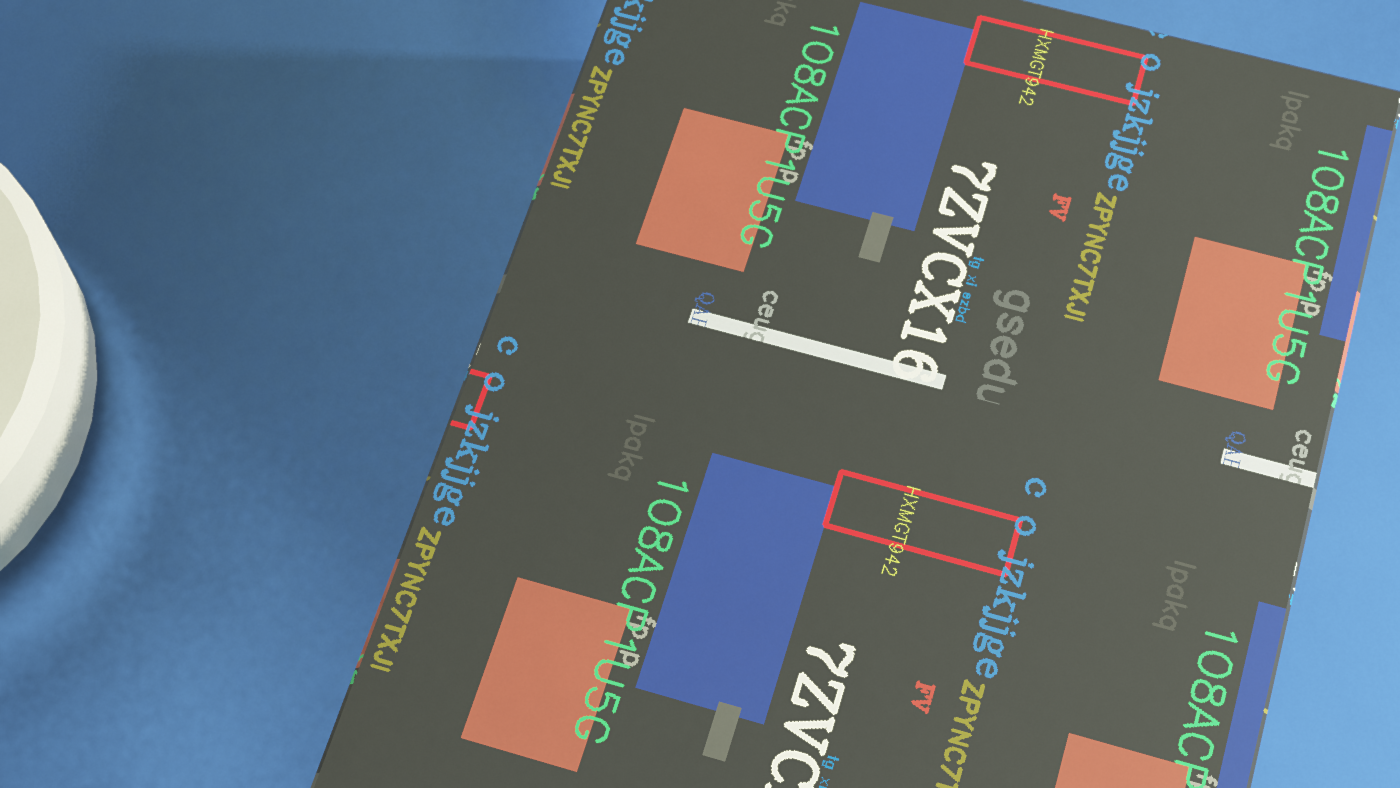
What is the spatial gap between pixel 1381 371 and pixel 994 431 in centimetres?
11.5

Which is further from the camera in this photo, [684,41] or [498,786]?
[684,41]

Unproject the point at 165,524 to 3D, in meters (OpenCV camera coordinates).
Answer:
(-0.113, 0.028, 0.529)

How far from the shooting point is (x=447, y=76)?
57.3 centimetres

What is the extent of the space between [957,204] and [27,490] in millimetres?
198

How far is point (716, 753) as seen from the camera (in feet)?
1.453

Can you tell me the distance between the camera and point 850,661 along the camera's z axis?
1.474 ft

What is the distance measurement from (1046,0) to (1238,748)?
8.09 inches

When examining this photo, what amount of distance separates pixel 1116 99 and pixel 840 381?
0.271ft

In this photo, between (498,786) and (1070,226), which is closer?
(498,786)

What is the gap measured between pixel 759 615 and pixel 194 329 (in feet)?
0.535

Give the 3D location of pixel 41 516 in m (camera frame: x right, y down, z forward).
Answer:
(-0.138, 0.026, 0.523)

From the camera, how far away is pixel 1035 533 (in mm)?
458

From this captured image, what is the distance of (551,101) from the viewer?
1.868 feet

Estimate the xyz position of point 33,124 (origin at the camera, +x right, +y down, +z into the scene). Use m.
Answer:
(-0.152, -0.061, 0.570)

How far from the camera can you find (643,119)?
0.496m

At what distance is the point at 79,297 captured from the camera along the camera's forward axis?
0.539 meters

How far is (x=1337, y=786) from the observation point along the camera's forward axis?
19.67 inches

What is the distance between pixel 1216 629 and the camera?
45.0 centimetres

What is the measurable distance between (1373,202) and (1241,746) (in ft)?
0.374
